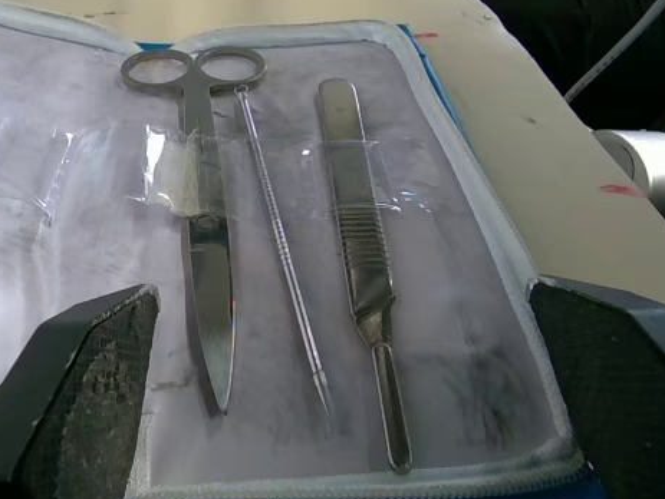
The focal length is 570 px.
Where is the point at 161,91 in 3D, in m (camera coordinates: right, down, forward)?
(-0.052, -0.048, 0.167)

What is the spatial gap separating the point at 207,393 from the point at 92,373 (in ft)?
0.096

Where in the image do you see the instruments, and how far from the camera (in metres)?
(280, 238), 0.124 metres

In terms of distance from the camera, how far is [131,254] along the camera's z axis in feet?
0.388

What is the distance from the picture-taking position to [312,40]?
193 mm

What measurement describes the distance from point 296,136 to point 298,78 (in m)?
0.033

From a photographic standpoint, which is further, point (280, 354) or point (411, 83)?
point (411, 83)

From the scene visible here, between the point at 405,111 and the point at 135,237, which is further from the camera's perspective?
the point at 405,111

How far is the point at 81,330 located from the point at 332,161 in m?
0.086

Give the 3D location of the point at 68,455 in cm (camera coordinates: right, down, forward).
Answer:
(-3.0, 2.3, 6.2)

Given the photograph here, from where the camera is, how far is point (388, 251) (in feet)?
0.399

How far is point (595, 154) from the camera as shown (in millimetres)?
163

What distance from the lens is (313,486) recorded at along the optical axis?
0.085 m

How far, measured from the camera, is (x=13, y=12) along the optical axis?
0.186m

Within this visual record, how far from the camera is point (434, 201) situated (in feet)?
0.435

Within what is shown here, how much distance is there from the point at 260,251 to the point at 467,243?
44 mm

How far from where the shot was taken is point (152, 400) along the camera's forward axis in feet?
0.312
